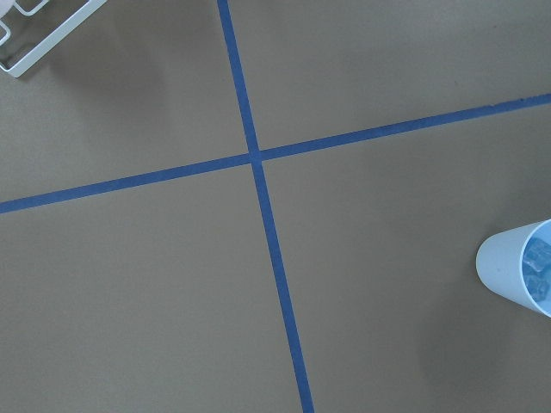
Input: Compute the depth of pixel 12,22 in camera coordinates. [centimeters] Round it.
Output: Estimated at 37 cm.
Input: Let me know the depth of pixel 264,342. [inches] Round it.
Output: Roughly 14 in from the viewpoint.
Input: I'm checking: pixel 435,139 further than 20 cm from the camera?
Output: Yes
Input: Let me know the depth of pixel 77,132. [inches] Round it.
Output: About 15 in.
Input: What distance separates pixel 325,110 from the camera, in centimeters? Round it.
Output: Around 38 cm.
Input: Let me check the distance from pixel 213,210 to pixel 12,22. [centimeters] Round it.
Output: Straight line: 26 cm.
